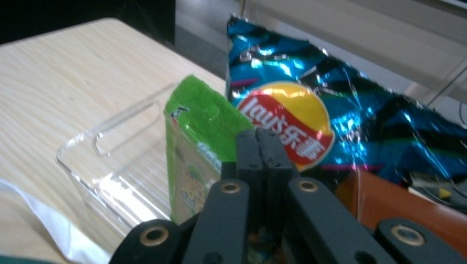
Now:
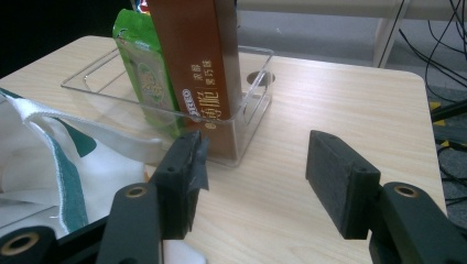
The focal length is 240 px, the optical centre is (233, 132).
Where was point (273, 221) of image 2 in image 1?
out of view
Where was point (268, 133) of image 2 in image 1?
out of view
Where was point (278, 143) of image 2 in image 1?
out of view
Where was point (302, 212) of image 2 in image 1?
out of view
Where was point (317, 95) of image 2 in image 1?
hidden
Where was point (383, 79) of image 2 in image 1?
out of view
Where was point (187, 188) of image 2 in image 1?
on the gripper
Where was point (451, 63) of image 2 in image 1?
out of view
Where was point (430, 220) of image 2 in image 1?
on the gripper
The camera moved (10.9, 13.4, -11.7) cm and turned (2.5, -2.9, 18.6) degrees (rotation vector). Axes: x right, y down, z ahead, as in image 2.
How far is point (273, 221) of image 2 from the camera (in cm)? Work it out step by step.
In image 1: out of view, so can't triangulate
Depth by eye ≈ 23.9 cm
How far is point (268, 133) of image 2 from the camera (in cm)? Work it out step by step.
In image 1: out of view, so can't triangulate
Depth by eye ≈ 32.5 cm
